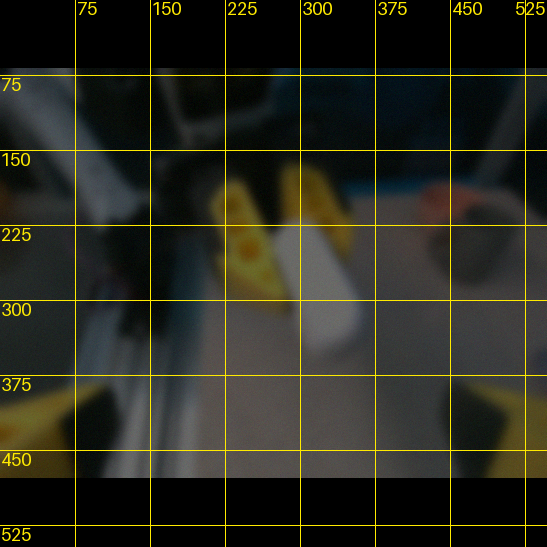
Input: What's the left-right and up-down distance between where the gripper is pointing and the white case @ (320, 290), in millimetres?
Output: right 16, up 11
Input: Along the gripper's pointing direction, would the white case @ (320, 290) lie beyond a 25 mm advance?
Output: yes
